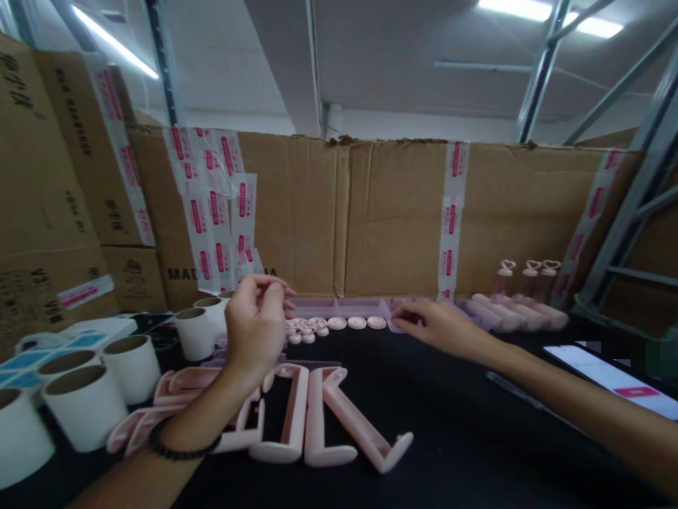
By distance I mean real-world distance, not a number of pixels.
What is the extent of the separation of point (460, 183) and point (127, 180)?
25.41 inches

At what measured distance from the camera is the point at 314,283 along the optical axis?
53.3cm

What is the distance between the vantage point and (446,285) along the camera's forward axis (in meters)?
0.564

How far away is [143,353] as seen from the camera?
0.939 feet

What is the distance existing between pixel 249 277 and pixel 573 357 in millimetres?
557

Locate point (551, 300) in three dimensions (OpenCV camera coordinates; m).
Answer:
(0.581, 0.167, 0.615)

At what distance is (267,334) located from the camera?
213 millimetres

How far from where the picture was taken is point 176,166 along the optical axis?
43.0 centimetres

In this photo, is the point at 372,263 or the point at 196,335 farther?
the point at 372,263

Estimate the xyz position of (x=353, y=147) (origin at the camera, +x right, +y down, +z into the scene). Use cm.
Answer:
(2.8, -27.0, 44.5)

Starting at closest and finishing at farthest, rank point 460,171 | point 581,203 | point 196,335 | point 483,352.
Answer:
point 483,352, point 196,335, point 460,171, point 581,203

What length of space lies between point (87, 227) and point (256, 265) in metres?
0.328

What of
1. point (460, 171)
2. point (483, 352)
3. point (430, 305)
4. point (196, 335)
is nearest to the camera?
point (483, 352)

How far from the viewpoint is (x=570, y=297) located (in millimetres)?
605

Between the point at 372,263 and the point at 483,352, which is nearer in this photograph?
the point at 483,352

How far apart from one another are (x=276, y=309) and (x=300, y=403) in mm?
173

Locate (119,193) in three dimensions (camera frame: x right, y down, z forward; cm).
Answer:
(-40.8, -15.0, 43.8)

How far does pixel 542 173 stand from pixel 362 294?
20.67 inches

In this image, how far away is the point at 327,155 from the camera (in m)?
0.444

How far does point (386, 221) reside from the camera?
1.649ft

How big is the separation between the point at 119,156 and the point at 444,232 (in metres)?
0.656

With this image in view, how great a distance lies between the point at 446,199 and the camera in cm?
49.6

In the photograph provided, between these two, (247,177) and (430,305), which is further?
(247,177)
